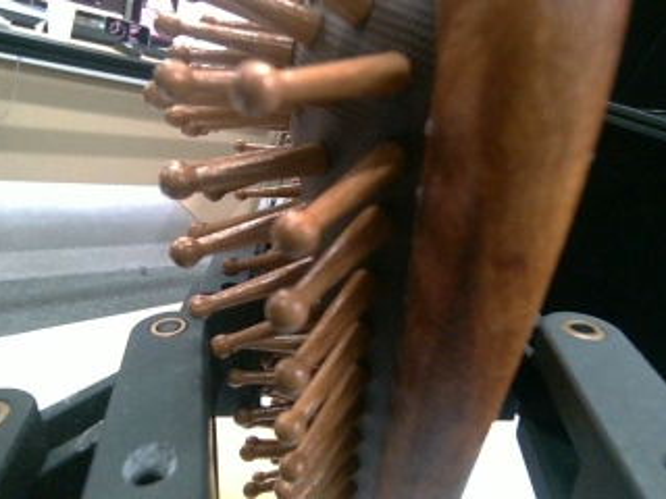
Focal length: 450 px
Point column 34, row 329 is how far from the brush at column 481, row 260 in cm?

Roughly 148.2 centimetres

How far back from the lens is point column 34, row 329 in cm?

Roughly 122.8 centimetres

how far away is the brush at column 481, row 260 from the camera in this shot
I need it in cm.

Roughly 5.3 centimetres

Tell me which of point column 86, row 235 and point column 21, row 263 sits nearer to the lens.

Point column 21, row 263

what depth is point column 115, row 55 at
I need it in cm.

Roughly 95.7 centimetres

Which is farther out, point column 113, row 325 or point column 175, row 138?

Point column 175, row 138

